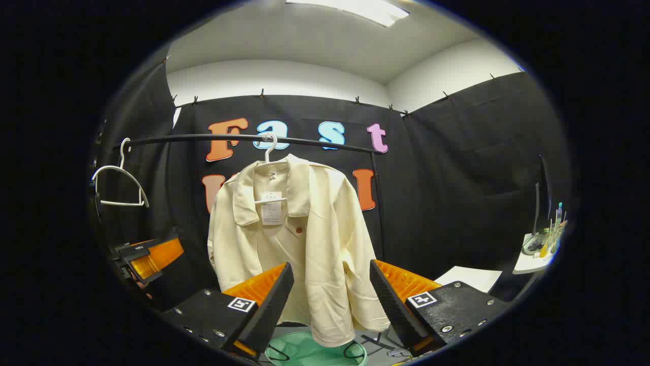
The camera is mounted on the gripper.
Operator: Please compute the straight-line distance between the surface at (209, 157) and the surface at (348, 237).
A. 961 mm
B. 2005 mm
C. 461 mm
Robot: A.
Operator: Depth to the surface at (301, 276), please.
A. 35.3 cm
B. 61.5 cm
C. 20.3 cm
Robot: A.
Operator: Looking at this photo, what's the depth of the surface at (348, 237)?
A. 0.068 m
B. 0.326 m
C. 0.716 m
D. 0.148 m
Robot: B.
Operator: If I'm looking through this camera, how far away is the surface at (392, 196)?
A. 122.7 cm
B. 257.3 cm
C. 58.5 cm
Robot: A.
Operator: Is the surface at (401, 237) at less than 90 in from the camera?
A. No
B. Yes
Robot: B.
